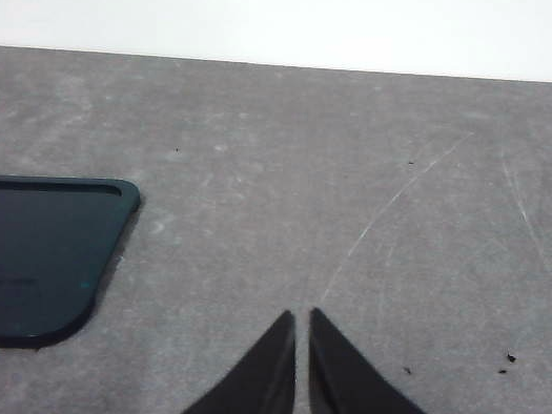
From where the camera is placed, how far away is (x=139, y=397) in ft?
0.76

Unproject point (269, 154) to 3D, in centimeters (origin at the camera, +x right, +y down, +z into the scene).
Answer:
(-0.6, -5.0, 45.6)

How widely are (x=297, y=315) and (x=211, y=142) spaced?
0.788 feet

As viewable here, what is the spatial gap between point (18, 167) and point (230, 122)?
20.5cm

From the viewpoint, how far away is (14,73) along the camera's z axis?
59.7cm

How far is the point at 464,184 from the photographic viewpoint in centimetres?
42.8

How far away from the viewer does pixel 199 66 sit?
666 mm

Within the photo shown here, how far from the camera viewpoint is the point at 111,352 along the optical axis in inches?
10.01

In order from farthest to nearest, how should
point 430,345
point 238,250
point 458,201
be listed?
point 458,201 > point 238,250 > point 430,345

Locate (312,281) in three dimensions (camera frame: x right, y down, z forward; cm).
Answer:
(2.4, 4.9, 30.9)

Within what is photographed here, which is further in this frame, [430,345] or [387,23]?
[387,23]

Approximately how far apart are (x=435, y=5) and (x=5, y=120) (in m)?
0.55

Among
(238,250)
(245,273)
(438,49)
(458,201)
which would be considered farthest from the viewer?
(438,49)

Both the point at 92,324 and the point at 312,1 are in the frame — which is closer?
the point at 92,324

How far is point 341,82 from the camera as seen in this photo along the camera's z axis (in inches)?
25.56

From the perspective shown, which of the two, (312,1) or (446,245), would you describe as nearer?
(446,245)

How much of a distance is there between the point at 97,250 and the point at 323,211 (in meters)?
0.17

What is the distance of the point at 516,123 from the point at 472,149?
0.12m

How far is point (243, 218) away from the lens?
0.37m

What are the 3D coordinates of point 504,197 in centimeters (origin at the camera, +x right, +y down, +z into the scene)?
(20.3, -0.9, 41.3)

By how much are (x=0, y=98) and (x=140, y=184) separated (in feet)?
0.81

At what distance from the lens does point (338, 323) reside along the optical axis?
0.915 ft

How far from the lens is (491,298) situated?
11.90 inches
